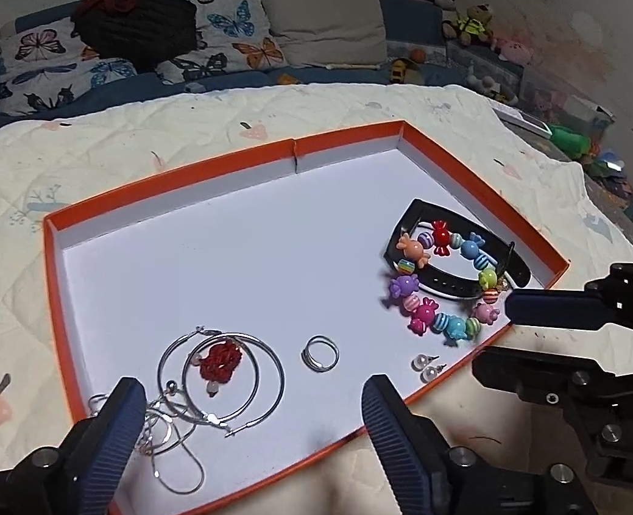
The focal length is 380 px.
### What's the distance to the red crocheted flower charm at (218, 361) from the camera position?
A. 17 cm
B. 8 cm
A.

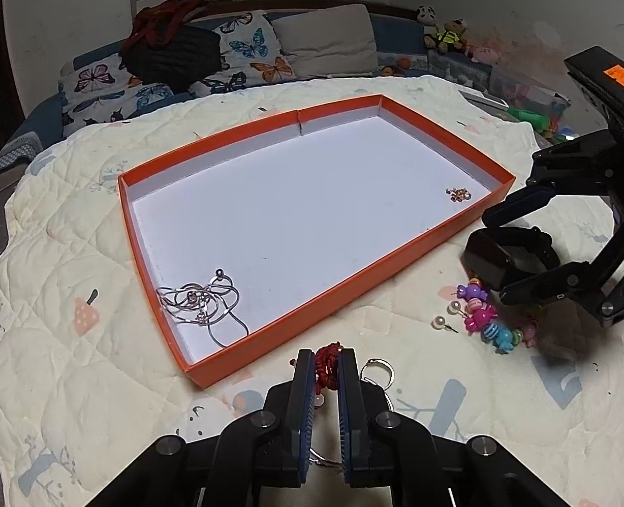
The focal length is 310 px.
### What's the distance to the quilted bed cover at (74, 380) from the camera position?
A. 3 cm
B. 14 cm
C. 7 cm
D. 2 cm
B.

